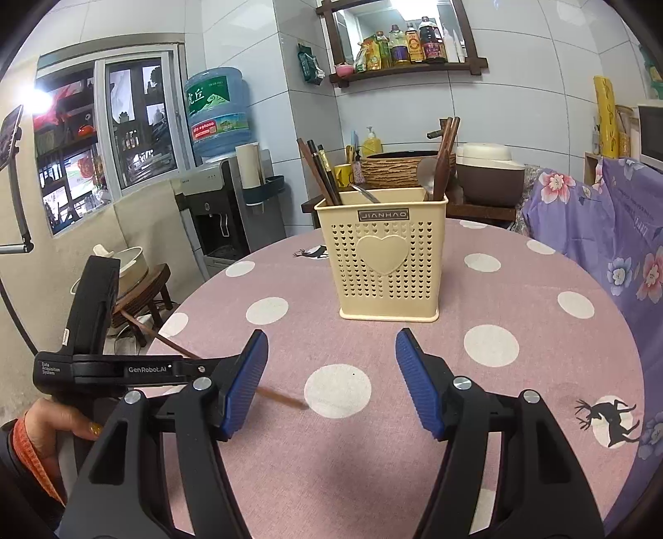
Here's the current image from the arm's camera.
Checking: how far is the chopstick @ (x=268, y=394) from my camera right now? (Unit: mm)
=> The distance between the lens and the chopstick @ (x=268, y=394) is 245 millimetres.
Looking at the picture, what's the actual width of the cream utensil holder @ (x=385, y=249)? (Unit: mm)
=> The cream utensil holder @ (x=385, y=249) is roughly 128 millimetres across.
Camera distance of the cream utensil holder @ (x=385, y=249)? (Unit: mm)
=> Looking through the camera, the cream utensil holder @ (x=385, y=249) is about 271 millimetres away.
